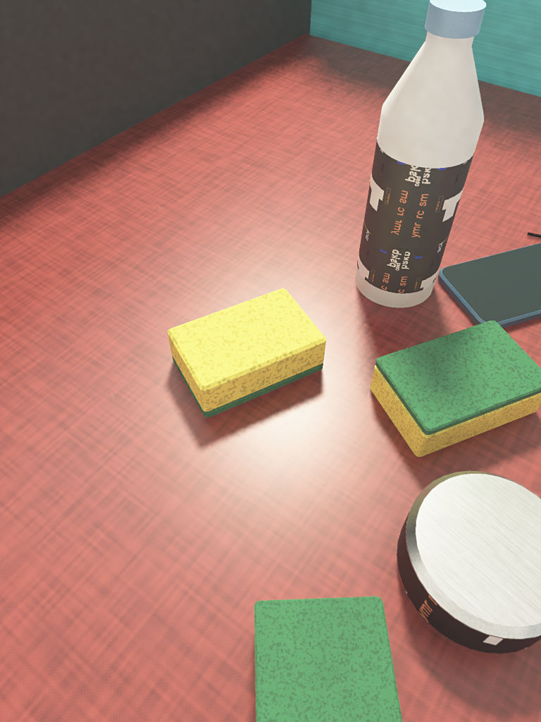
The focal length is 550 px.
From the lens, pixel (387, 482) is about 33.3 cm away.
The bottle @ (422, 160) appears at a camera distance of 33.9 cm.
As the crow flies, the can @ (475, 560) to the sponge @ (246, 351) is 17.9 cm.
The camera's distance to pixel (391, 582) comes out to 29.4 cm.
Between pixel (267, 359) and pixel (465, 554), the lens is nearest to pixel (465, 554).
In this image, the depth of the can @ (475, 560) is roughly 26.7 cm.
